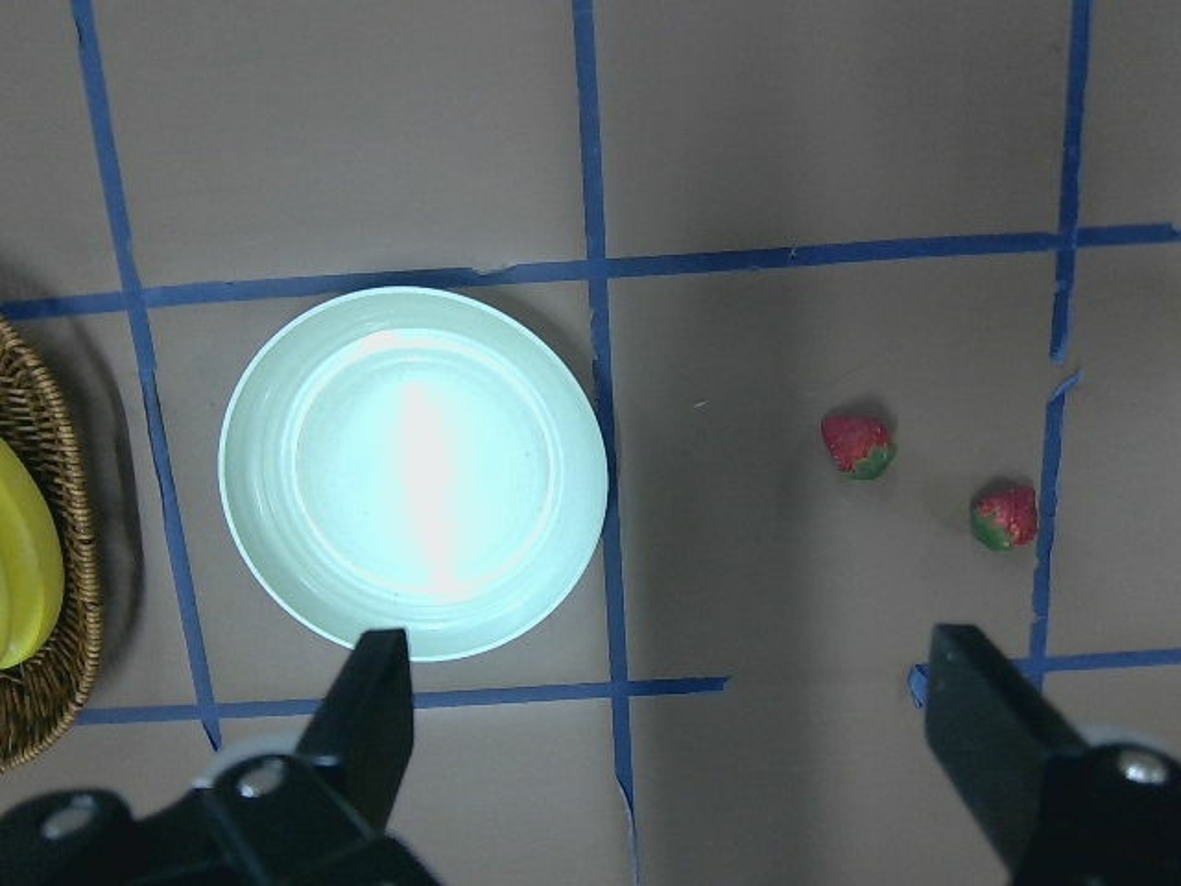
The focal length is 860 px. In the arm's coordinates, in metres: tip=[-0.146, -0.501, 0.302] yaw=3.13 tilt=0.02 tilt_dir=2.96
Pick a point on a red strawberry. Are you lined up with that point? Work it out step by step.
Red strawberry: at (858, 442)
Where the gripper would land: (628, 393)
Gap right in the image ≈ 0.116 m
Gap up in the image ≈ -0.023 m
Image right, in the arm's axes = (cos(yaw), sin(yaw)) = (cos(3.13), sin(3.13)) = (-1.000, 0.012)
Image up, in the arm's axes = (-sin(yaw), cos(yaw)) = (-0.012, -1.000)
Move = gap right × image right + gap up × image up = 0.116 × (-1.000, 0.012) + (-0.023) × (-0.012, -1.000) = (-0.116, 0.024) m
New position = tip + move = (-0.146, -0.501) + (-0.116, 0.024) = (-0.262, -0.477) m
Length of the move = √((-0.116)² + 0.024²) = 0.118 m
Lined up (within 0.02 m)? 0.118 ≥ 0.02, so no
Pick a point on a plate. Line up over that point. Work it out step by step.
Plate: at (412, 462)
Where the gripper would land: (628, 393)
Gap right in the image ≈ -0.115 m
Gap up in the image ≈ -0.033 m
Image right, in the arm's axes = (cos(yaw), sin(yaw)) = (cos(3.13), sin(3.13)) = (-1.000, 0.012)
Image up, in the arm's axes = (-sin(yaw), cos(yaw)) = (-0.012, -1.000)
Move = gap right × image right + gap up × image up = -0.115 × (-1.000, 0.012) + (-0.033) × (-0.012, -1.000) = (0.115, 0.032) m
New position = tip + move = (-0.146, -0.501) + (0.115, 0.032) = (-0.031, -0.469) m
Length of the move = √(0.115² + 0.032²) = 0.119 m
Lined up before the move (within 0.02 m)? 0.119 ≥ 0.02, so no
